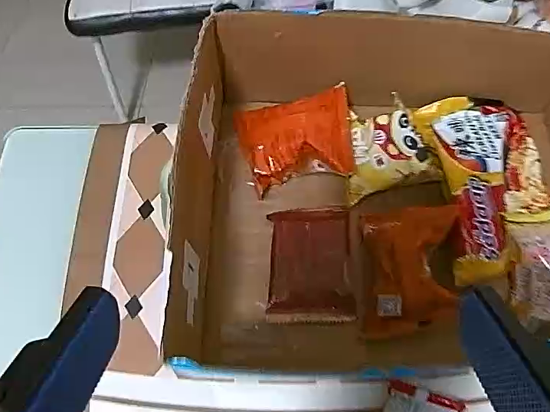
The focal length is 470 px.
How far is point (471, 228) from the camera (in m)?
0.321
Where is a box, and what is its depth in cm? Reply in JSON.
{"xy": [251, 58], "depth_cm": 36.4}
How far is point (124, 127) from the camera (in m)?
0.405
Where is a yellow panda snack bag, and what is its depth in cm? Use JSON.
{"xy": [391, 155], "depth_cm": 35.3}
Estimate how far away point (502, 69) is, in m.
0.366
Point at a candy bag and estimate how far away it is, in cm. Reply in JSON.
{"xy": [306, 134], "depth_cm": 34.5}
